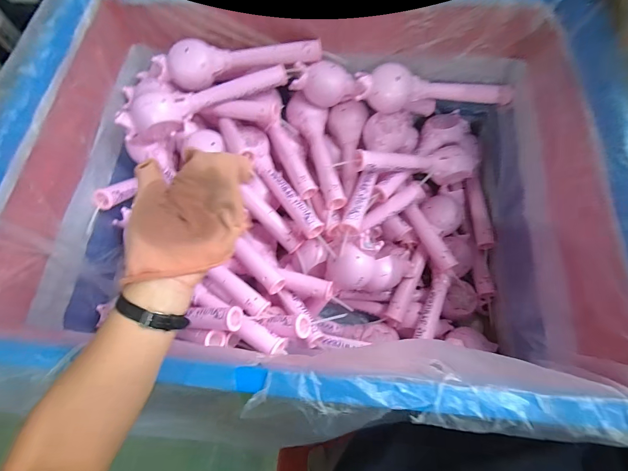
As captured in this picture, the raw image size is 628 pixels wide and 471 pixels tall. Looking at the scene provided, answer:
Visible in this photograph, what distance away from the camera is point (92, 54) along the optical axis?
0.559 meters

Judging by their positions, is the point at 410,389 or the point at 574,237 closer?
the point at 410,389

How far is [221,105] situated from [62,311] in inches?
17.98

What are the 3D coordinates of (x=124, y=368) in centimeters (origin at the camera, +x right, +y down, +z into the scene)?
(-16.2, 11.4, 27.6)

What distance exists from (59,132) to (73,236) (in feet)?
0.553

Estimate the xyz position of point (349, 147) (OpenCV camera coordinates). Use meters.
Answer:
(0.074, -0.183, 0.670)

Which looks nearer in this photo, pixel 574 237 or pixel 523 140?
pixel 574 237

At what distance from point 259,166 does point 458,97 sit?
0.417m

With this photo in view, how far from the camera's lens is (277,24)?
0.600 meters

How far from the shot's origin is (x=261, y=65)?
24.78 inches

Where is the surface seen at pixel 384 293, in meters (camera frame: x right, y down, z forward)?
(0.147, 0.120, 0.666)

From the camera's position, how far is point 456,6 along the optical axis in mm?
501

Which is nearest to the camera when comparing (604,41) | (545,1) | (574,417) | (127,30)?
(574,417)

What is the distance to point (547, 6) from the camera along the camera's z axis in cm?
50.3

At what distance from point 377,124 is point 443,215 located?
0.228m

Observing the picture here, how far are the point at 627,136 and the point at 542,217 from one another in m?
0.159

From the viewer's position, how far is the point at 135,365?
282mm

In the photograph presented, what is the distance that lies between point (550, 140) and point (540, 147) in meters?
0.026

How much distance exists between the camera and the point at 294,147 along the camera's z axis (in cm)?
66.6

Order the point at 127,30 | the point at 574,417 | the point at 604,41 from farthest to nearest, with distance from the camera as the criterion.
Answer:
1. the point at 127,30
2. the point at 604,41
3. the point at 574,417

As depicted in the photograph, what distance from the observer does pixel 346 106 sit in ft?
2.223

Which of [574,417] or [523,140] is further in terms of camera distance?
[523,140]

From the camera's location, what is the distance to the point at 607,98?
40.5cm
